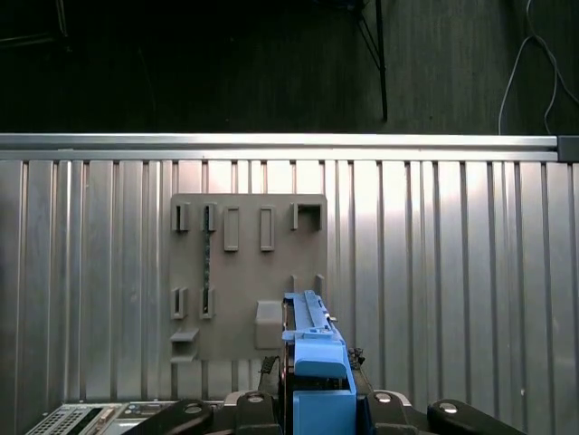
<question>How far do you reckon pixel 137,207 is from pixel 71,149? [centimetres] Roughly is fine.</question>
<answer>Roughly 12 centimetres.</answer>
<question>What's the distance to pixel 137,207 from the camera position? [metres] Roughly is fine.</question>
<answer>Roughly 0.48 metres.</answer>
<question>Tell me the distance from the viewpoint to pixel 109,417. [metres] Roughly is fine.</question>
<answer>Roughly 0.41 metres.</answer>
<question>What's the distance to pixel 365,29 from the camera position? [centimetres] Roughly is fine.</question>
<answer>Roughly 131 centimetres.</answer>
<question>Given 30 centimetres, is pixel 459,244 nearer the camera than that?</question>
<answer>No.</answer>
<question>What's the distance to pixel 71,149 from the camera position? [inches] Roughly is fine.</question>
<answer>Roughly 19 inches.</answer>
